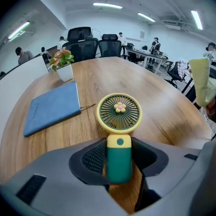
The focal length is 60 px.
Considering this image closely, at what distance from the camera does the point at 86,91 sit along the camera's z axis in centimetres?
21.0

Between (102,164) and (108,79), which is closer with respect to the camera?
(102,164)

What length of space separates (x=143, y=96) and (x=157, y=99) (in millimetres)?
50

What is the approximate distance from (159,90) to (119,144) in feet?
0.811

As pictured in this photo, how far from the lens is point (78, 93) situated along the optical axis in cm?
20.7

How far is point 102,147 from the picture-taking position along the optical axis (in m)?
0.082

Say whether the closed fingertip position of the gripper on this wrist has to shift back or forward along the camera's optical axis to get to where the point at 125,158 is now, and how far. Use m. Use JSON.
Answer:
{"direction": "back", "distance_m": 0.034}

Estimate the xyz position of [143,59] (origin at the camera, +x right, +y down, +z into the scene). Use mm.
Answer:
(1444, -2133, 2092)

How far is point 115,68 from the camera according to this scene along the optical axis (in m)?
0.349

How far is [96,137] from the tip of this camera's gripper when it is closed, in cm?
4.9

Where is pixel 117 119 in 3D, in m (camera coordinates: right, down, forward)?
(0.015, 0.017, 0.098)

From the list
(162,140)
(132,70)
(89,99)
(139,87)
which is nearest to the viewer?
(162,140)

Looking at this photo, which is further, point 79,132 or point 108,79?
point 108,79

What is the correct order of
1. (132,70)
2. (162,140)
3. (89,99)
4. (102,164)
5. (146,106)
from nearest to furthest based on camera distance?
1. (102,164)
2. (162,140)
3. (146,106)
4. (89,99)
5. (132,70)

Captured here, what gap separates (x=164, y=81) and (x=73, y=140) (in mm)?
441

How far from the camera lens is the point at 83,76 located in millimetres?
297

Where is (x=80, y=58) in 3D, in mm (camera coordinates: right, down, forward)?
(-436, -736, 794)

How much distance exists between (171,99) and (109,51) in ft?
5.477

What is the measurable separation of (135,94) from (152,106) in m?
0.063

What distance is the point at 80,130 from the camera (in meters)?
0.129

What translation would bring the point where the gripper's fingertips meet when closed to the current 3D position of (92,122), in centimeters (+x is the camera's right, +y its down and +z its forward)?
(-6.0, -2.1, 3.1)

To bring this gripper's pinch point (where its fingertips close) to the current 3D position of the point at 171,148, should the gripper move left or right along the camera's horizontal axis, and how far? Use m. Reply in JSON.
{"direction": "right", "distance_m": 0.039}

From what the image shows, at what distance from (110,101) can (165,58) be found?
5461 millimetres

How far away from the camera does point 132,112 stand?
9.7cm

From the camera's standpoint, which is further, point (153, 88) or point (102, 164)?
point (153, 88)

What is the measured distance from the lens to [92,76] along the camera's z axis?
0.283 metres

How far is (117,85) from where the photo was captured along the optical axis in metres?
0.223
